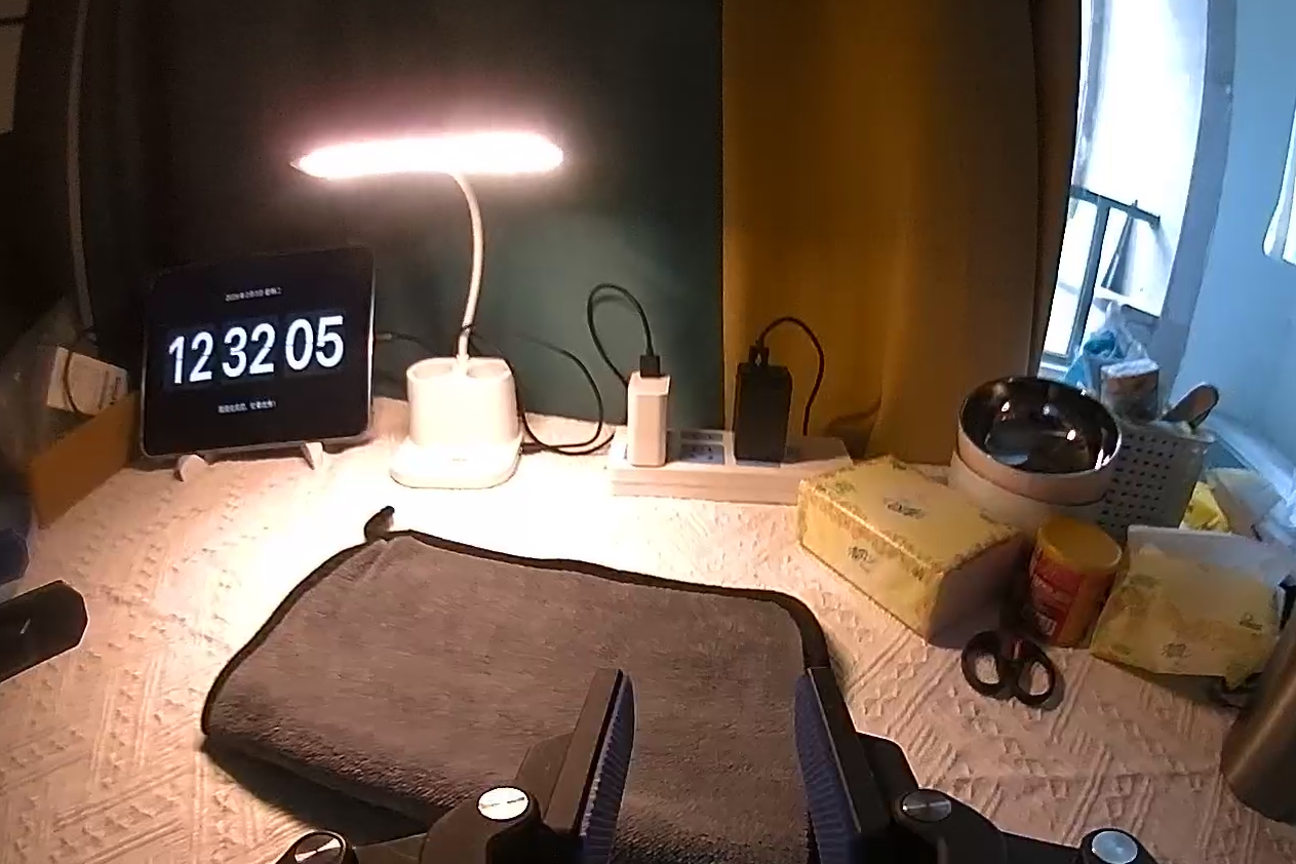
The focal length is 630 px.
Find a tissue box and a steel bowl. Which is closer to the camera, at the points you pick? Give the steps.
Tissue box: at (884, 526), depth ≈ 36.2 cm
Steel bowl: at (1037, 438), depth ≈ 40.7 cm
Compare the depths: 36.2 < 40.7
Closer: tissue box
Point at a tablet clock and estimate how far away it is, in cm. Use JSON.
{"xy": [262, 346], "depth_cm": 43.9}
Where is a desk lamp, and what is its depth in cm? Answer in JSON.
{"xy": [462, 401], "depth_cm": 46.7}
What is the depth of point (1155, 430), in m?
0.381
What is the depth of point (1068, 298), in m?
2.026
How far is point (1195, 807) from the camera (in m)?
0.235
